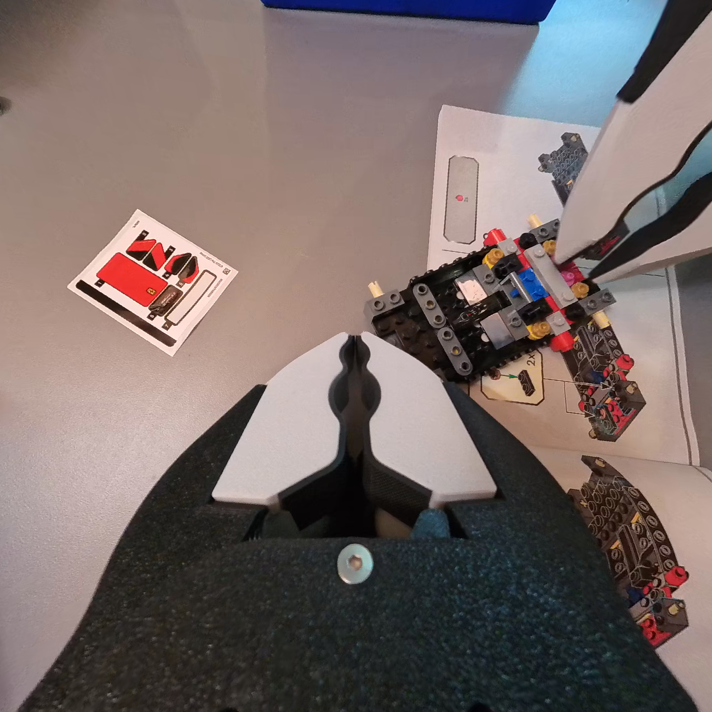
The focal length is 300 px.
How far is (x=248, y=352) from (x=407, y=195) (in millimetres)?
122

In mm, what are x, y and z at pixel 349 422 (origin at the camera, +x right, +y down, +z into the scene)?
(-3, 31, 139)

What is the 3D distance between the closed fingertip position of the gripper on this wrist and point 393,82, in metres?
0.168

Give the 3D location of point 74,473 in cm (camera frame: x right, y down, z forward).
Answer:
(-12.4, 5.1, 13.1)

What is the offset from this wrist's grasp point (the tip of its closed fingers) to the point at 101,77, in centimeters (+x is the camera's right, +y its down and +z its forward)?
(-15.3, -15.9, 3.6)

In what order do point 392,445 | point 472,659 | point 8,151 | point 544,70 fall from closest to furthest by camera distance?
point 472,659 < point 392,445 < point 8,151 < point 544,70

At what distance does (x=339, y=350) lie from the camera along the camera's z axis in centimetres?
11.3

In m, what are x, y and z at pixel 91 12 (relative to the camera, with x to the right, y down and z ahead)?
(-0.169, -0.220, 0.191)

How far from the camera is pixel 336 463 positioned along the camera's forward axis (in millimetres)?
71

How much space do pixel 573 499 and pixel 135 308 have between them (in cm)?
21.2

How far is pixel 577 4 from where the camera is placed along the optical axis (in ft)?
0.668

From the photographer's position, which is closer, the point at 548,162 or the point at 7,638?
the point at 7,638

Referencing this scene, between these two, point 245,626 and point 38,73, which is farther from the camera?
point 38,73

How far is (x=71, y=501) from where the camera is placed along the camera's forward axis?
12.8 cm

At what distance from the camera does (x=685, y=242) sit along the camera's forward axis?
0.107 metres

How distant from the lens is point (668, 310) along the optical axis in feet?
0.500

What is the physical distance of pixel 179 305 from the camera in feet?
0.490

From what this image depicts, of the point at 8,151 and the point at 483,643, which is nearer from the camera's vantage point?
the point at 483,643

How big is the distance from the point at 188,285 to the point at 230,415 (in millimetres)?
99

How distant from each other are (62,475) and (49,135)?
188 millimetres

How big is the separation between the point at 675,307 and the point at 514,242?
3.60 inches

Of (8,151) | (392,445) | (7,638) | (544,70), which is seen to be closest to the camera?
(392,445)

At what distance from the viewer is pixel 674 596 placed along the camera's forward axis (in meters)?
0.111

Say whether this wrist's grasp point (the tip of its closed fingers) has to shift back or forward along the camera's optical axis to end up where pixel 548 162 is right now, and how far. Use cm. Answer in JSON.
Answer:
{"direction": "forward", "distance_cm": 2.9}

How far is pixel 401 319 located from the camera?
141 millimetres

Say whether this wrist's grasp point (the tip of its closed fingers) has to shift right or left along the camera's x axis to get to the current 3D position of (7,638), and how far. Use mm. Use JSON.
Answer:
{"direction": "left", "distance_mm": 136}

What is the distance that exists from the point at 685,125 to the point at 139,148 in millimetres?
241
